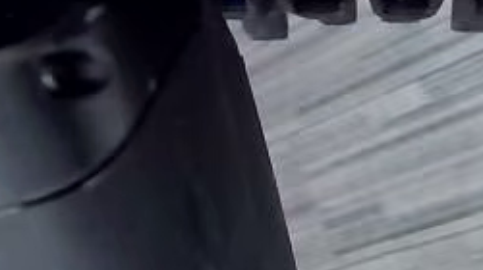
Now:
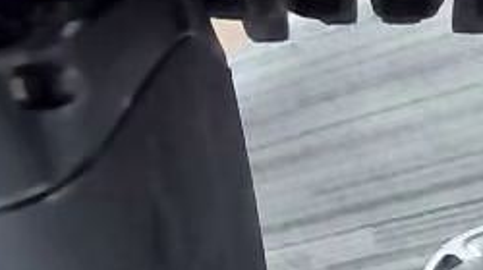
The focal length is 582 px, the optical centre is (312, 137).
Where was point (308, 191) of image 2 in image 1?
[356, 55]
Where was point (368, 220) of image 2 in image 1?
[417, 71]
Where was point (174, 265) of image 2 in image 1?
on the gripper
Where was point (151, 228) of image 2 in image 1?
on the gripper
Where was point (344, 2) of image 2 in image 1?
on the gripper
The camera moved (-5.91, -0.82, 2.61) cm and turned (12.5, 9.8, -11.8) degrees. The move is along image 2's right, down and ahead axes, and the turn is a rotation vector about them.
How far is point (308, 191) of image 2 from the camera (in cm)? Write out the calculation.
In image 1: (356, 55)
Lens distortion: small
Without the rotation = (356, 55) rotated by (-12.5, -9.8, 11.8) degrees = (259, 182)
Parallax in x = 259 − 308 = -49 px
Pixels from centre = 259 − 312 = -53 px
Depth = (focal length × move right − pixels from centre × move ahead) ÷ parallax = (582 × (-5.91) − (-53) × 2.61) ÷ (-49) = (-3439.62 − (-138.33)) ÷ (-49) = -3301.29 ÷ (-49) = 67.4 cm
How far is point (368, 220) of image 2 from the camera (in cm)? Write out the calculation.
In image 1: (417, 71)
Lens distortion: small
Without the rotation = (417, 71) rotated by (-12.5, -9.8, 11.8) degrees = (315, 210)
Parallax in x = 315 − 368 = -53 px
Pixels from centre = 315 − 312 = 3 px
Depth = (focal length × move right − pixels from centre × move ahead) ÷ parallax = (582 × (-5.91) − 3 × 2.61) ÷ (-53) = (-3439.62 − 7.83) ÷ (-53) = -3447.45 ÷ (-53) = 65.0 cm
